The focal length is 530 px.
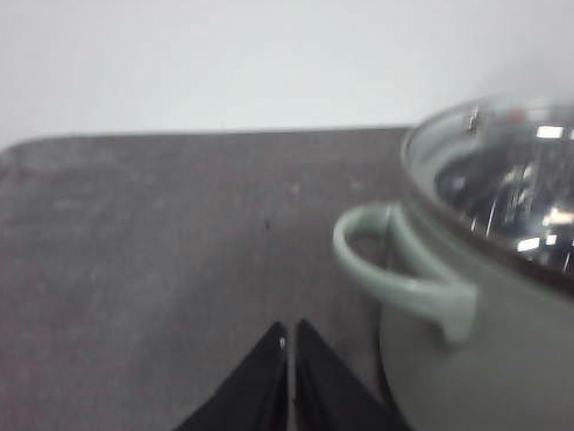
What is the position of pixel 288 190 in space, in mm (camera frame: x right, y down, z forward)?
(1, -27, 572)

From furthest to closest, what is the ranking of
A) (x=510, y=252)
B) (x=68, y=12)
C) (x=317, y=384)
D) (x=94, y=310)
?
(x=68, y=12)
(x=94, y=310)
(x=510, y=252)
(x=317, y=384)

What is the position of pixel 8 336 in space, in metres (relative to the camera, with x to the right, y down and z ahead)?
(-0.190, 0.083, 0.370)

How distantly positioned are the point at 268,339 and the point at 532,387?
0.110 metres

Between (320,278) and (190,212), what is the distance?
17.6cm

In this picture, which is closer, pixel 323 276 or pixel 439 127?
pixel 439 127

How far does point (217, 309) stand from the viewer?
0.388m

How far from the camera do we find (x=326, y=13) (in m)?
0.679

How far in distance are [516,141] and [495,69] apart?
17.65 inches

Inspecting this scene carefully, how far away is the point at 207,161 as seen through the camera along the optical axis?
65.7 centimetres

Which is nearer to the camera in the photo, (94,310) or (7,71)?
(94,310)

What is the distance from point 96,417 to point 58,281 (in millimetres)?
157

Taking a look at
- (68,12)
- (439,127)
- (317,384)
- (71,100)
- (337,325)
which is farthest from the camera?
(71,100)

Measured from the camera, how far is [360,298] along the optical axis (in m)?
0.392

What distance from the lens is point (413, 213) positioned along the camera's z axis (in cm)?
22.3

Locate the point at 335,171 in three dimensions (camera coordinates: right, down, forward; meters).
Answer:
(0.057, -0.051, 0.612)

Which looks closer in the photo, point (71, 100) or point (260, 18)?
point (260, 18)

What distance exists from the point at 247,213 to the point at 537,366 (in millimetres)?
376

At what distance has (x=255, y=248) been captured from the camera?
462 millimetres

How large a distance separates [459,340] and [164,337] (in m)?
0.225

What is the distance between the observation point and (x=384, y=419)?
0.083 metres

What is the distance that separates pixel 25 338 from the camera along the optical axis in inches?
14.43

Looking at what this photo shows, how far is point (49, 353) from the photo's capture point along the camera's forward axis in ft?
1.155
